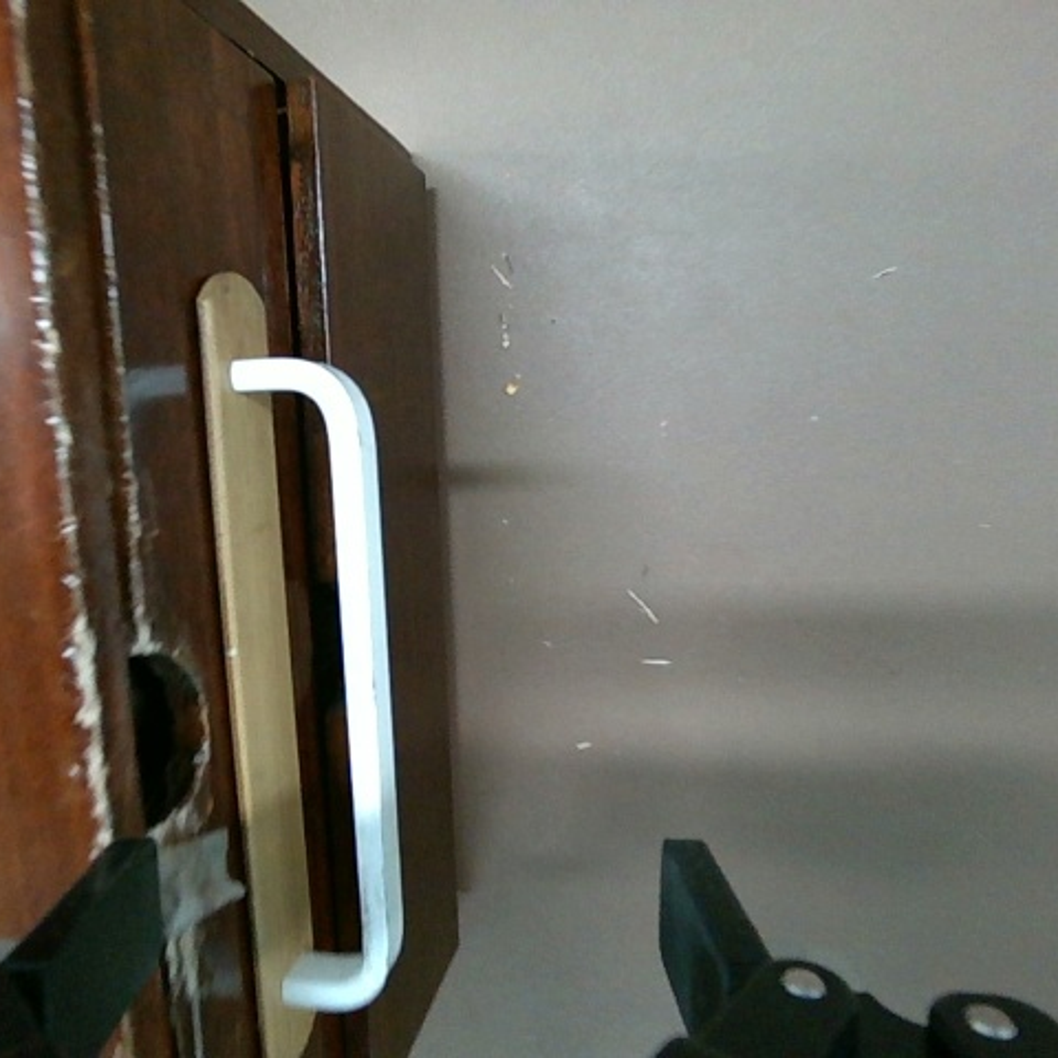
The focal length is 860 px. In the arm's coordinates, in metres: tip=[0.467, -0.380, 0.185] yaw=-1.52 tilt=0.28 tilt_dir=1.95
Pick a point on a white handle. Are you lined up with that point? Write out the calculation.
White handle: pixel (322, 981)
Spot straight below the gripper: (565, 608)
Offset right in the picture: about -0.035 m
Offset up in the picture: about -0.055 m
Picture right, in the arm's axes = (cos(yaw), sin(yaw)) = (cos(-1.52), sin(-1.52)) = (0.051, -0.999)
Picture up, in the arm's axes = (-sin(yaw), cos(yaw)) = (0.999, 0.051)
Move = offset right * picture right + offset up * picture up = -0.035 * (0.051, -0.999) + (-0.055) * (0.999, 0.051) = (-0.057, 0.032) m
Goal = tip + move = (0.467, -0.380) + (-0.057, 0.032) = (0.410, -0.348) m
Distance to move = sqrt((-0.057)^2 + 0.032^2) = 0.065 m
Lined up (within 0.02 m)? 0.065 >= 0.02, so no
